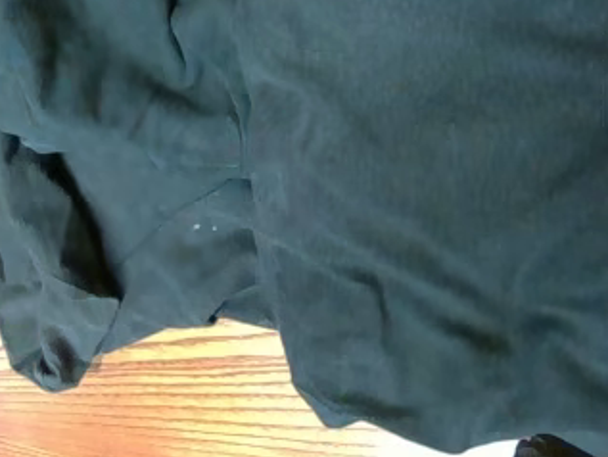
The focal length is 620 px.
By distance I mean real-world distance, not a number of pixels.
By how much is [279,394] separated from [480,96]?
0.178 m

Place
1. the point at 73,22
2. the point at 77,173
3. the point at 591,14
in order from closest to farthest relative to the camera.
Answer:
the point at 591,14
the point at 73,22
the point at 77,173

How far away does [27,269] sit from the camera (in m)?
0.339

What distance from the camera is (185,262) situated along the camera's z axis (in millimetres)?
289

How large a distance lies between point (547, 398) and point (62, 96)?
0.672 feet

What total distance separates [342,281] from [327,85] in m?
0.073

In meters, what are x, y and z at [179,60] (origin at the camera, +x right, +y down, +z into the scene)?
(-0.049, -0.066, 0.241)

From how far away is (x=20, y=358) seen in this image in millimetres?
361

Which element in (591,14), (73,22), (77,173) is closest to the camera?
(591,14)

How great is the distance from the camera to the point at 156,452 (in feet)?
1.224

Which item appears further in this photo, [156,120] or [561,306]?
[156,120]

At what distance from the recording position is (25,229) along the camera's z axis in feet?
0.899

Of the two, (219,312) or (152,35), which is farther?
(219,312)

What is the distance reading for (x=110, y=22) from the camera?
0.233m

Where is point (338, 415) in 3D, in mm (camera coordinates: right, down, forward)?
(13, 76, 257)

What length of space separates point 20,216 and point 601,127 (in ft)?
0.763

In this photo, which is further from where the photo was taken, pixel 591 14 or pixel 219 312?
pixel 219 312

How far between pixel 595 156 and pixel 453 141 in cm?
4.3

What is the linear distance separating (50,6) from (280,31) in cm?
8.6

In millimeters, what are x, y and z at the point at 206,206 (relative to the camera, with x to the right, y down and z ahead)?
(-44, -10, 273)

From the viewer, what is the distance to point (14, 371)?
0.399 meters

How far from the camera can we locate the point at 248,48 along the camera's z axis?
23.1cm

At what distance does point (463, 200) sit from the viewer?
222mm
